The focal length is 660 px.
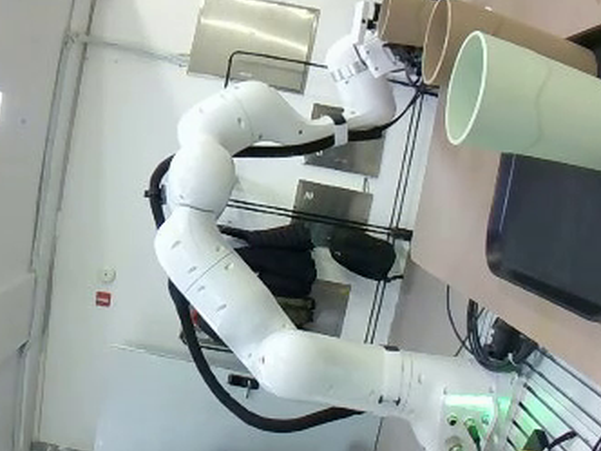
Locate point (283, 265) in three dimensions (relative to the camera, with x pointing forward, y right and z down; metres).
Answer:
(4.109, -0.107, 0.249)

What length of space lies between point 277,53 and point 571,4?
3993 millimetres

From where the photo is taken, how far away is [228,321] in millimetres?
991

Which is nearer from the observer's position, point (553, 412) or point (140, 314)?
point (553, 412)

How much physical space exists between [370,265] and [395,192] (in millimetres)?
639

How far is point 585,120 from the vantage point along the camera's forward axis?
0.45 m

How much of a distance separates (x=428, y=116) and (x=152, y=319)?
242.5 centimetres

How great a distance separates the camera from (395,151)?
4519mm

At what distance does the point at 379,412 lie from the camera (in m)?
1.00

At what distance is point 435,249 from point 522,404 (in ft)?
0.94

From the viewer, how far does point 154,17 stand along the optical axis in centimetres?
448.4

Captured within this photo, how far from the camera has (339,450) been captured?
4.31 meters

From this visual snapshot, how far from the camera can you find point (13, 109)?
345.7cm

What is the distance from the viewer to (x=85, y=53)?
14.694ft

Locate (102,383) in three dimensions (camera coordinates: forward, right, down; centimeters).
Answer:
(459.8, -146.6, 115.7)

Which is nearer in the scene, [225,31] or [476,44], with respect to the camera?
[476,44]

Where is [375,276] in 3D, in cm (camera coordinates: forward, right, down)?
(419.5, 48.6, 32.1)

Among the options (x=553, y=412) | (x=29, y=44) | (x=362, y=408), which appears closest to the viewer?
(x=553, y=412)

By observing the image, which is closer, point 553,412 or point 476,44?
point 476,44

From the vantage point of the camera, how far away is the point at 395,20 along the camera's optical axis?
3.114ft

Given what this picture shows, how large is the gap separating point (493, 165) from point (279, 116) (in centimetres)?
47.7

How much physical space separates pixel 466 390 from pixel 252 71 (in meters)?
3.82

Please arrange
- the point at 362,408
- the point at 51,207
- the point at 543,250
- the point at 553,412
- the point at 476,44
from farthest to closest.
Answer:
the point at 51,207 > the point at 362,408 > the point at 553,412 > the point at 543,250 > the point at 476,44
